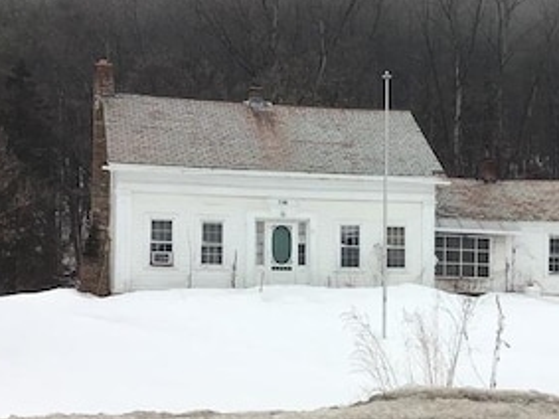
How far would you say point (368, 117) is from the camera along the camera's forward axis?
35.5 meters

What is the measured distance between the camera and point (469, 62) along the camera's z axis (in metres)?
70.5

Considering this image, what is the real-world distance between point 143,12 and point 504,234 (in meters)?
49.1

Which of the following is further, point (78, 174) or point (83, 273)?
point (78, 174)

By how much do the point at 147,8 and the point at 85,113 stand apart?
446 inches

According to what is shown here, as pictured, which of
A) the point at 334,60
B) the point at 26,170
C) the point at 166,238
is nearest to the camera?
the point at 166,238

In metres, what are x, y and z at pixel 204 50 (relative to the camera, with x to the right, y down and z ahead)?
(-5.46, -11.84, 72.46)

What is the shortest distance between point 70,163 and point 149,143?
36.1m

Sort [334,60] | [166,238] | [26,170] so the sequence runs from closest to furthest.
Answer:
1. [166,238]
2. [26,170]
3. [334,60]

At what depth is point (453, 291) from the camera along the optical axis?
108 feet

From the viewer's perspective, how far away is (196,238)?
3108cm

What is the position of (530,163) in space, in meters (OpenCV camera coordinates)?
(20.37, -3.85, 74.69)

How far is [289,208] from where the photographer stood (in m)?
31.6

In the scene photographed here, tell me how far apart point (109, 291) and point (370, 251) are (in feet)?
28.4

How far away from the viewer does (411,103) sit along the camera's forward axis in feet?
235

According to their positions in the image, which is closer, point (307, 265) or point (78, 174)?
point (307, 265)

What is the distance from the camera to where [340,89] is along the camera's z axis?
65907 millimetres

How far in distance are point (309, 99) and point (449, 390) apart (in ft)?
168

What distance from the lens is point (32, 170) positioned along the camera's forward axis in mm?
60231

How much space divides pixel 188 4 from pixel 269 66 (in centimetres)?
1179

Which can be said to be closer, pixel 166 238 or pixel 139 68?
pixel 166 238

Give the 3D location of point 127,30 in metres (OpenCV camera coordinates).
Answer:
(-11.63, -13.84, 76.34)

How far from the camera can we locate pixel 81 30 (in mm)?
75957
